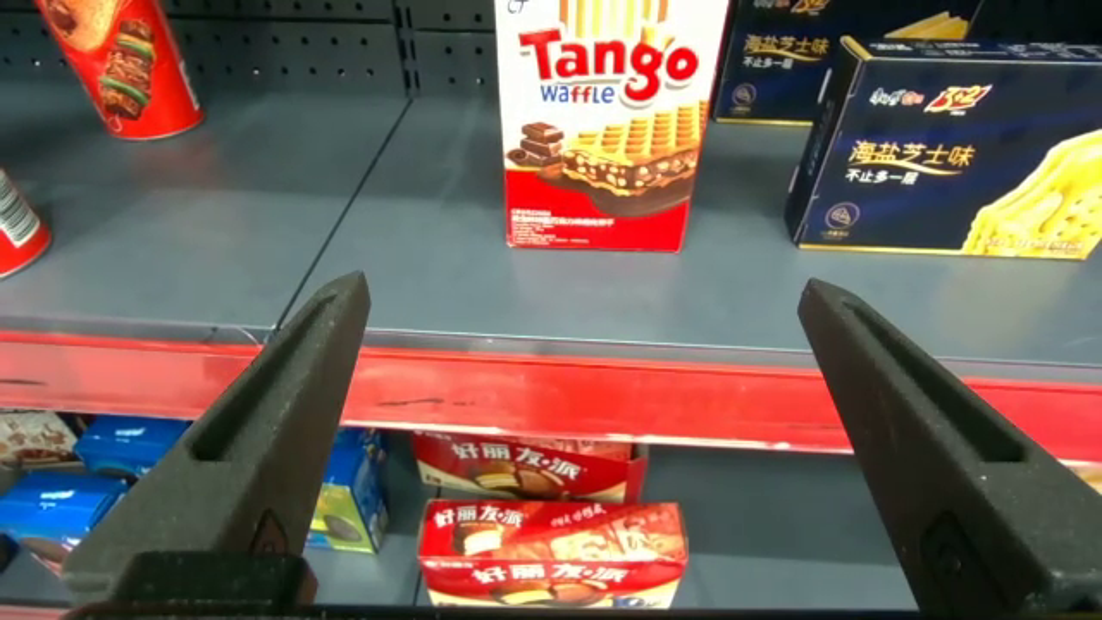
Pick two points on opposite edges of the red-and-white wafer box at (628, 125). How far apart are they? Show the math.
True span: about 10.1 cm
Endpoints: (501, 125), (706, 125)
Span in the image = 706 - 501 = 205 px
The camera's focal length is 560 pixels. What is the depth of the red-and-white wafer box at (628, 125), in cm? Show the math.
Depth = focal length * true span / span in the image = 560 * 10.1 / 205 = 27.6 cm
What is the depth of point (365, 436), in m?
0.579
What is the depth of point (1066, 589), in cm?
6.3
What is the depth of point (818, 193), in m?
0.313
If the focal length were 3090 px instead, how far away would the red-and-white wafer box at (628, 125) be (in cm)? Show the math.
Depth = focal length * true span / span in the image = 3090 * 10.1 / 205 = 152.2 cm
